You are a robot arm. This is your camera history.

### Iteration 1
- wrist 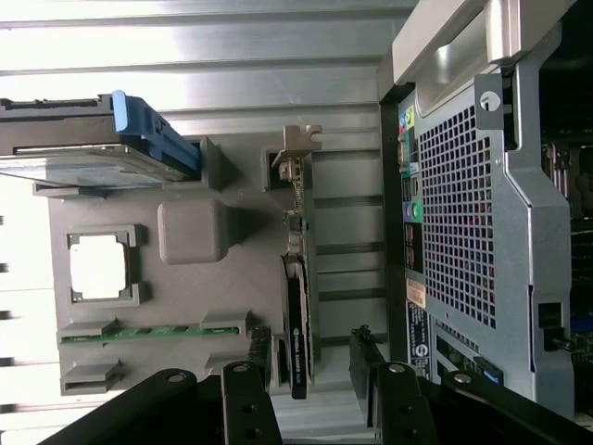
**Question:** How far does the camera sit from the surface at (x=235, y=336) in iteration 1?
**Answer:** About 28.1cm

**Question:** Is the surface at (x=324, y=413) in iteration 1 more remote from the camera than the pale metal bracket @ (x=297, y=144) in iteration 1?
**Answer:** Yep


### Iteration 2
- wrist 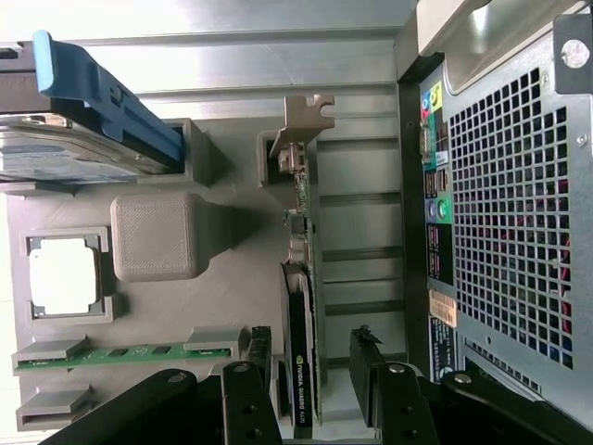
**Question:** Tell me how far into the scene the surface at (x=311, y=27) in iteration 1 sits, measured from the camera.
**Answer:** About 30.5cm


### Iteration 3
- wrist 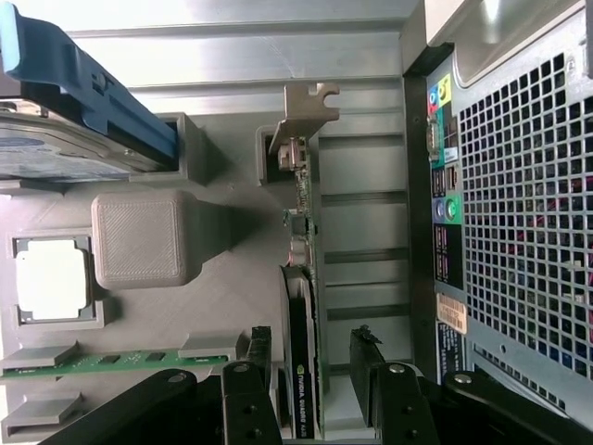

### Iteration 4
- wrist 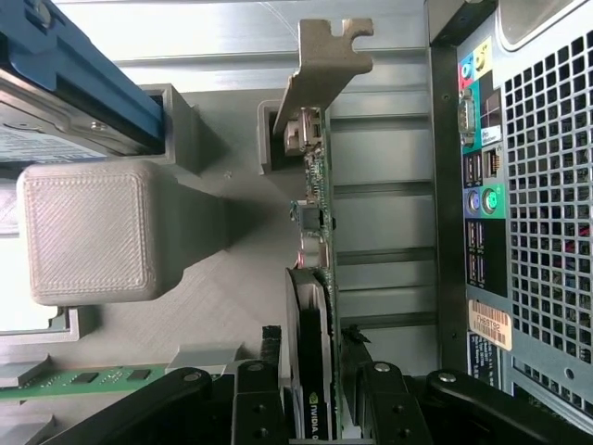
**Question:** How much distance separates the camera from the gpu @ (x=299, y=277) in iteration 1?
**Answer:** About 22.9cm

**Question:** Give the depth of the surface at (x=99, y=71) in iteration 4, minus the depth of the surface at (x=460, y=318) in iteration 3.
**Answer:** -9.2cm

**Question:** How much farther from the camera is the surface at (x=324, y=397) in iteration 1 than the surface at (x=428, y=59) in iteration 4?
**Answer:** 11.0cm

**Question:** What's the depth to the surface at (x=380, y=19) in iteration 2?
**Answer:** About 26.1cm

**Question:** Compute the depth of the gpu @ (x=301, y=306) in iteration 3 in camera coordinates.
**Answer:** About 17.1cm

